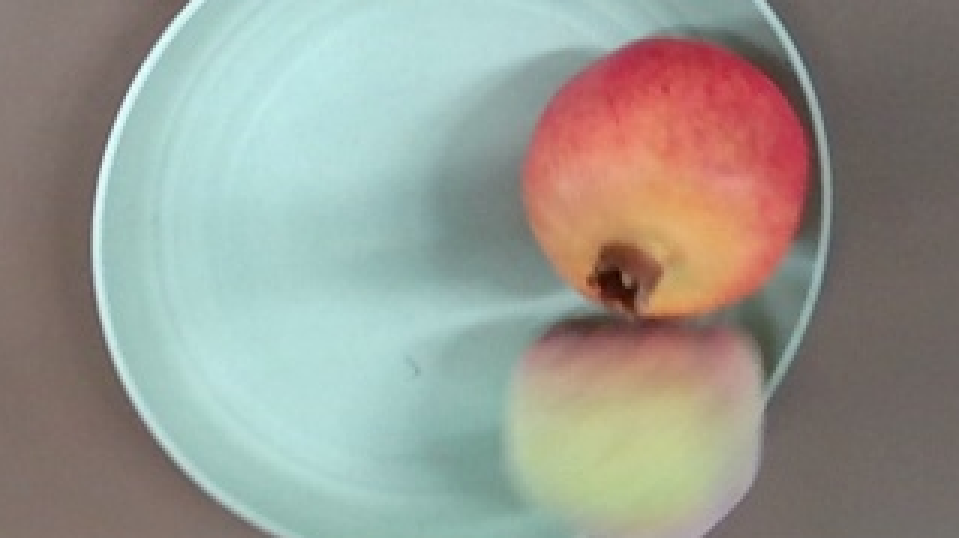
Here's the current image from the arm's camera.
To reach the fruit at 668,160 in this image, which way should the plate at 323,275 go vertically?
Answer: up
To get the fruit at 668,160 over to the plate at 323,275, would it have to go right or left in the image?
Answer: left
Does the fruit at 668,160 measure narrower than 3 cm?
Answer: nope
